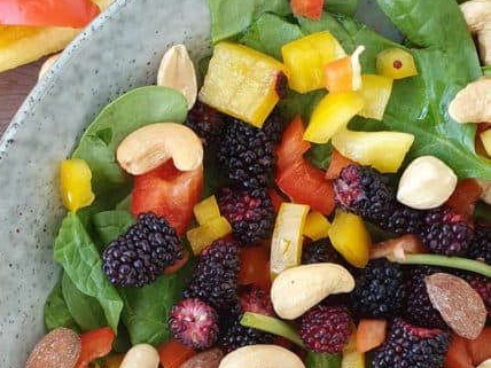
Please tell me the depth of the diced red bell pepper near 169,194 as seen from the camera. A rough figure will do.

The diced red bell pepper near 169,194 sits about 35 centimetres away.

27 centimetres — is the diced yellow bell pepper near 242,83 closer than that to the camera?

No

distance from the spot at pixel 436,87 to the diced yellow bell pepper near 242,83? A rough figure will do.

Just about 5 centimetres.

